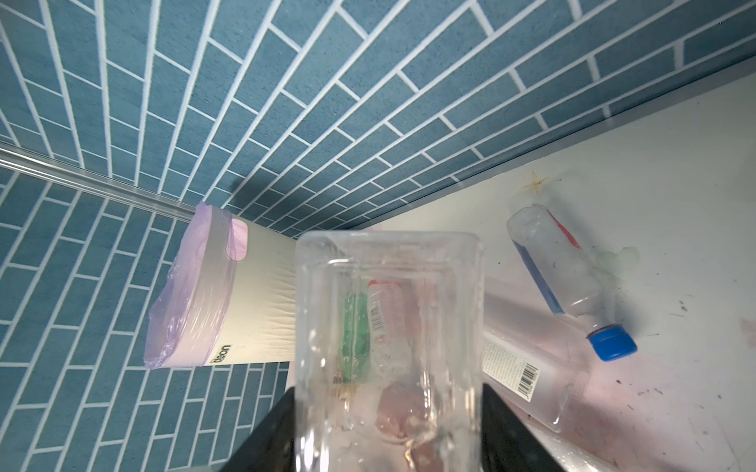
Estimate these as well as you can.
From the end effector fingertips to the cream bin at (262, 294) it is 39.0 cm.
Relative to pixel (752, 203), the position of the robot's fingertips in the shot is lower.
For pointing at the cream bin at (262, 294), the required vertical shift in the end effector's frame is down.
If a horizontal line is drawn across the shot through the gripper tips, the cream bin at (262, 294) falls above it.
